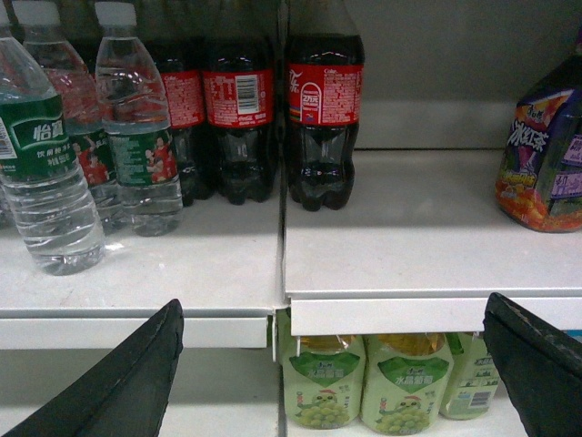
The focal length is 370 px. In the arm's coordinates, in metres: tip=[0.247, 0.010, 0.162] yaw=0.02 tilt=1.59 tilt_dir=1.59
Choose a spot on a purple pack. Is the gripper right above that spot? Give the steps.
Purple pack: pixel (546, 155)
Where the gripper would land: below the image
Error right in the image ≈ 0.237 m
Error up in the image ≈ 0.278 m
Image right, in the arm's axes = (cos(yaw), sin(yaw)) = (cos(0.02), sin(0.02)) = (1.000, 0.020)
Image up, in the arm's axes = (-sin(yaw), cos(yaw)) = (-0.020, 1.000)
Move = error right · image right + error up · image up = 0.237 · (1.000, 0.020) + 0.278 · (-0.020, 1.000) = (0.231, 0.283) m
Target = tip + move = (0.247, 0.010) + (0.231, 0.283) = (0.478, 0.293) m
Distance to move = √(0.231² + 0.283²) = 0.365 m
Lined up (within 0.02 m)? 0.365 ≥ 0.02, so no
